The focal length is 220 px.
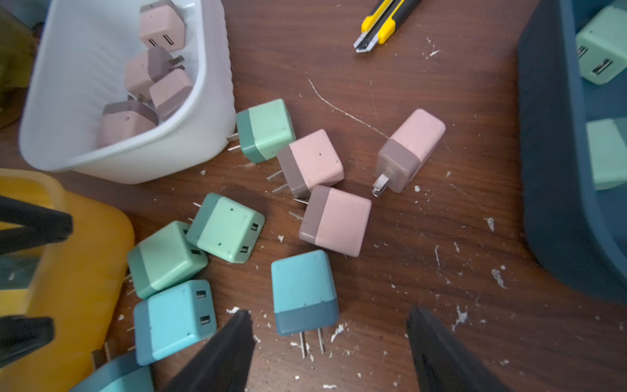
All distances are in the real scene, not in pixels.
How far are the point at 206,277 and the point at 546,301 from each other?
265 millimetres

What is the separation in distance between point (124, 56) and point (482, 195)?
0.444m

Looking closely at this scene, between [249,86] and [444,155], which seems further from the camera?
[249,86]

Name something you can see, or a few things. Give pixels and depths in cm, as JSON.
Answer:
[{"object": "brown wooden table", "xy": [441, 238], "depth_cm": 17.8}]

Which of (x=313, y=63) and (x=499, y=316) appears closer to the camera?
(x=499, y=316)

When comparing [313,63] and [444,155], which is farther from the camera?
[313,63]

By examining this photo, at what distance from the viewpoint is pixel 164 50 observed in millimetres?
255

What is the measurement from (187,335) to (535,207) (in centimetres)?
25.9

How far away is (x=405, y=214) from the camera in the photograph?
0.188 meters

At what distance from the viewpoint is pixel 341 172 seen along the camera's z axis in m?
0.187

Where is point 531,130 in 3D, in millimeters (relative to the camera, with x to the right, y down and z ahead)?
(159, -48, 167)

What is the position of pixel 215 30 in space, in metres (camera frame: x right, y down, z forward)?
(-0.111, -0.159, 0.225)

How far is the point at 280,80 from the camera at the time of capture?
0.263 metres

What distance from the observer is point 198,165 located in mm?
238

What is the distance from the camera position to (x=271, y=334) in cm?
17.4

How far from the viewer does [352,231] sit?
16.3 centimetres

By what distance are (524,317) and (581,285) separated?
0.127 ft

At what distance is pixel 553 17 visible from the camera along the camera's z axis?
0.151m
